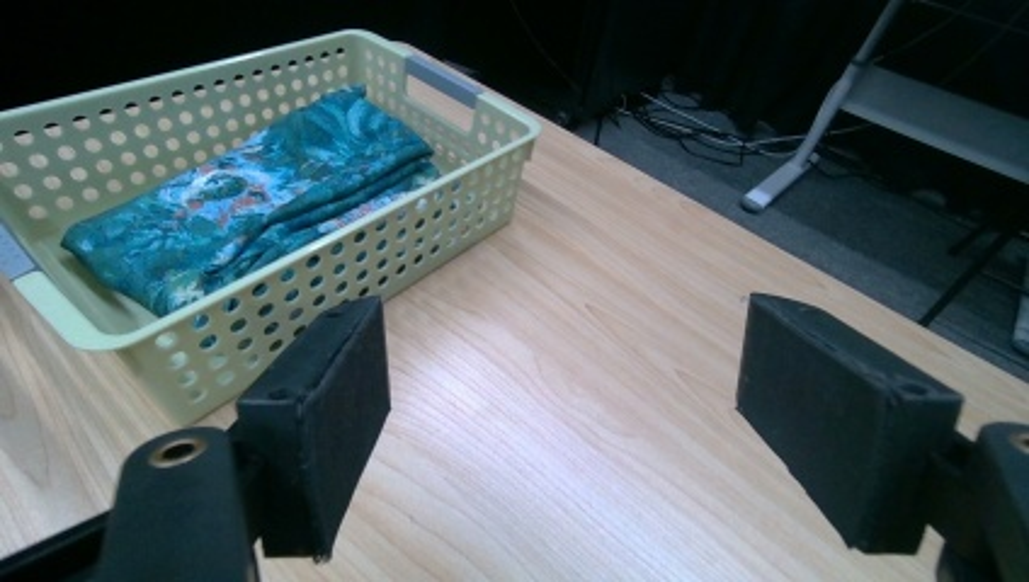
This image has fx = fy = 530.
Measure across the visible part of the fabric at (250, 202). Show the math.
Actual size: about 21.0 cm
Edge pixels: (99, 278), (403, 126)
Size in pixels = sqrt((403 - 99)^2 + (278 - 126)^2) = 340 px
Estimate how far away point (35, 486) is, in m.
0.247
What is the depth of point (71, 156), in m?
0.335
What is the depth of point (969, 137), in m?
1.516
